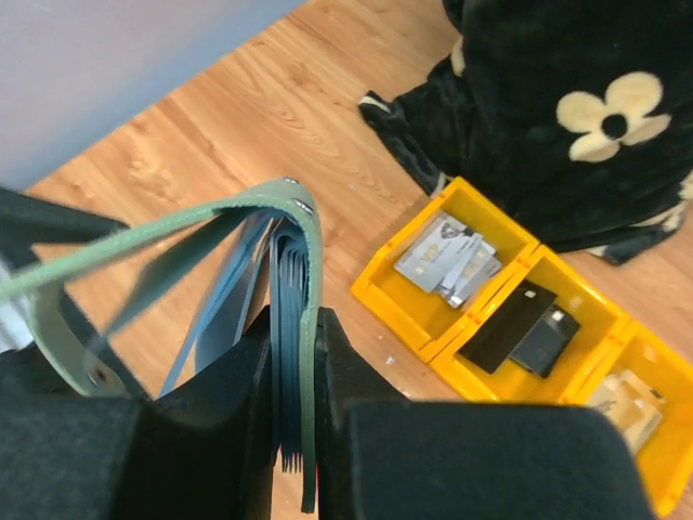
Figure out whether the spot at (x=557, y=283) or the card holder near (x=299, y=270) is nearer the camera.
card holder near (x=299, y=270)
